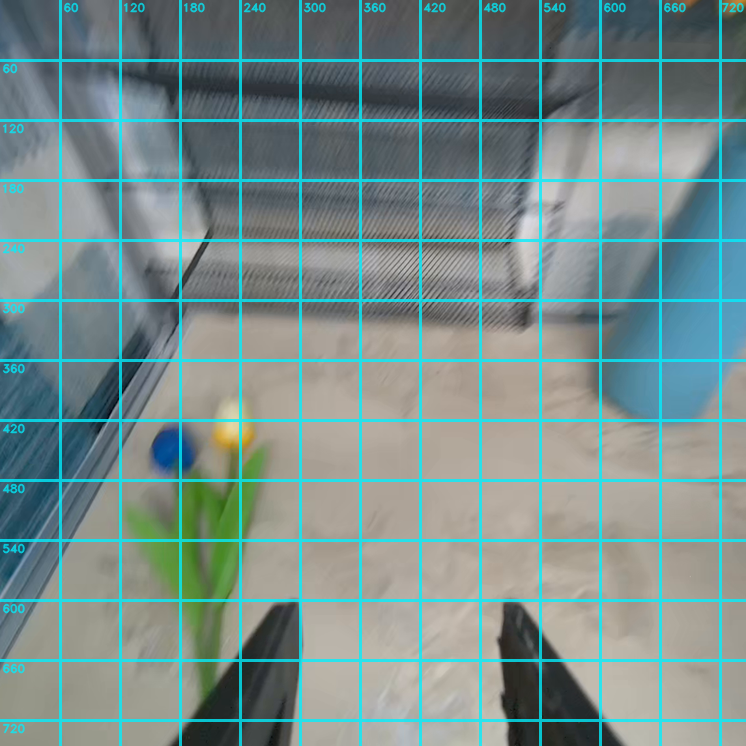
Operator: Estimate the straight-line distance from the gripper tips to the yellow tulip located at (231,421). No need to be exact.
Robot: approximately 0.32 metres
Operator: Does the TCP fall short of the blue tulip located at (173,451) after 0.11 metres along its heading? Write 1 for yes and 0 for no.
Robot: 1
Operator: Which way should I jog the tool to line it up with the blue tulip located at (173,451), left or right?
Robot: left
